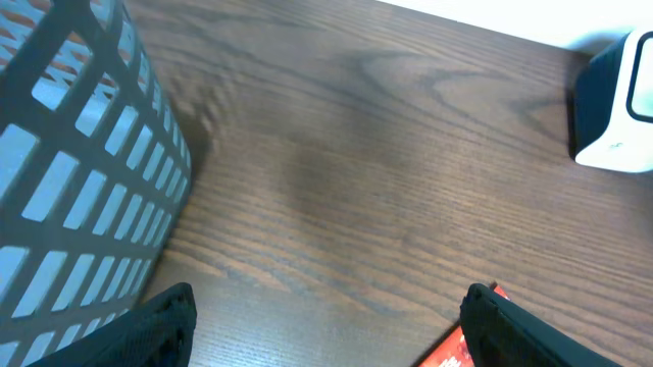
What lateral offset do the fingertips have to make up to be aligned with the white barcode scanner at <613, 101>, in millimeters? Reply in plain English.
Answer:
It's 270 mm to the right.
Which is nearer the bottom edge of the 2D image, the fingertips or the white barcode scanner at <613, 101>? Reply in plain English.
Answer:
The fingertips are nearer the bottom of the 2D image than the white barcode scanner at <613, 101>.
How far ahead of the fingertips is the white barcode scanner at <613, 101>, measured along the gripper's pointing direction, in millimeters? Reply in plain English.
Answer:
Around 243 mm to go.
